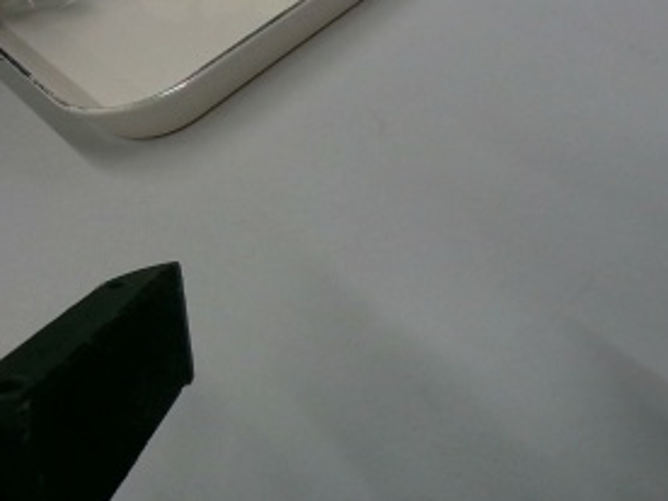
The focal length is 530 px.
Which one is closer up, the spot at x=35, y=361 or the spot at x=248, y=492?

The spot at x=35, y=361.

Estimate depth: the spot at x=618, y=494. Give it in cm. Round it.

10 centimetres.

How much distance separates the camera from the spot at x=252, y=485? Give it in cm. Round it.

11 centimetres.

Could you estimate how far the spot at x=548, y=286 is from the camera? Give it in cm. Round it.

12 centimetres.

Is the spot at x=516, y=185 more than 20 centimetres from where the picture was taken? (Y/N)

N.

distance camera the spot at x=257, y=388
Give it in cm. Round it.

12 centimetres.

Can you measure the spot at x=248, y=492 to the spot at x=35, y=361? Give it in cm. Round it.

6 centimetres.

